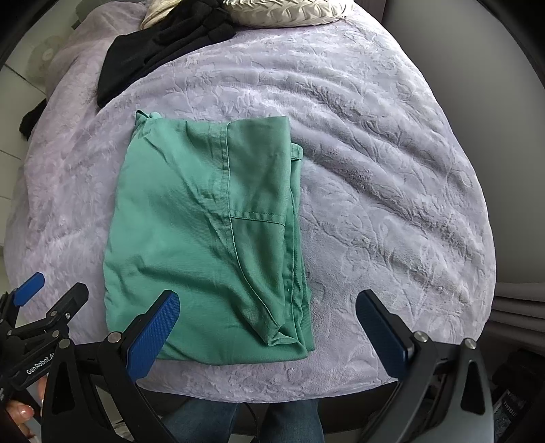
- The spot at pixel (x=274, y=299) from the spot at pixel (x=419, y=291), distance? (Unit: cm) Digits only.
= 19.8
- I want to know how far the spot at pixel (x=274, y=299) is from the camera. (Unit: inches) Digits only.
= 8.3
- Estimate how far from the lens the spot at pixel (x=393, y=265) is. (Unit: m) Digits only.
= 0.232
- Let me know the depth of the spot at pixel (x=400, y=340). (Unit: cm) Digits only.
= 6.3
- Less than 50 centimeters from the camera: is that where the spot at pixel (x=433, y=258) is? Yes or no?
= Yes.
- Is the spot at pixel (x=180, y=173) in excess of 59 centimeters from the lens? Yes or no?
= No.
